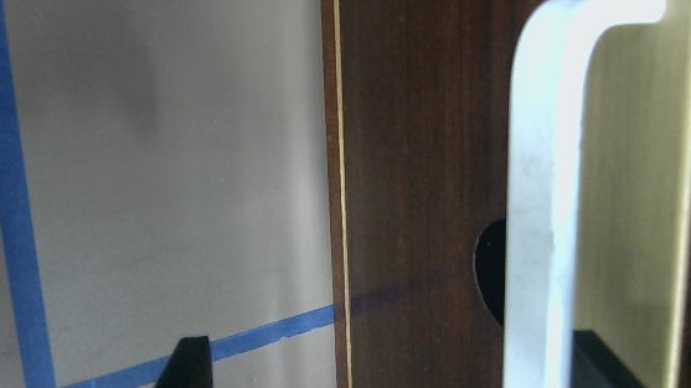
The distance from the fingertips to the whitish handle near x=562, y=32 is 9.7 centimetres.
